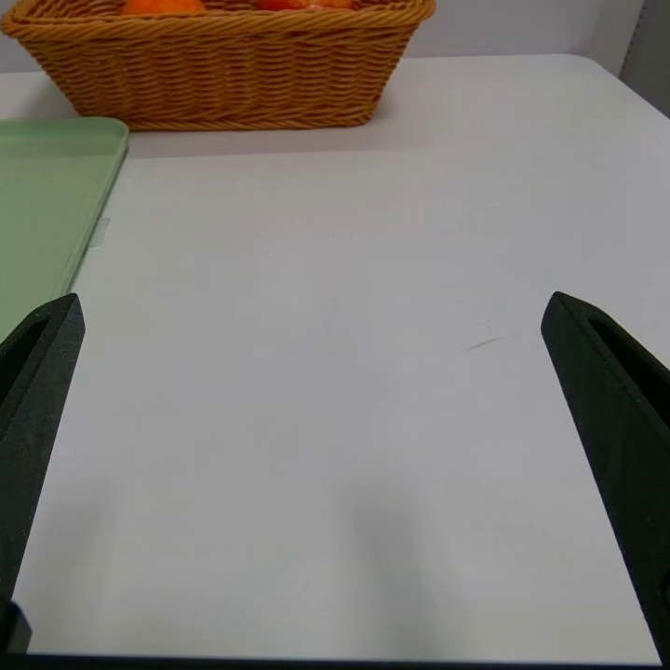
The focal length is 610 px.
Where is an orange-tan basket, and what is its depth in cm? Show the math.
Position in the image: (231, 68)
Edge pixels: (41, 65), (395, 65)
Span in the image = 395 − 41 = 354 px
Actual span ≈ 24.3 cm
Distance = focal length × actual span ÷ span in the image = 610 × 24.3 ÷ 354 = 41.9 cm
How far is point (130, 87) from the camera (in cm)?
42.8
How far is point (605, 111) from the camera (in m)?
0.462
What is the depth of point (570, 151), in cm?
41.3
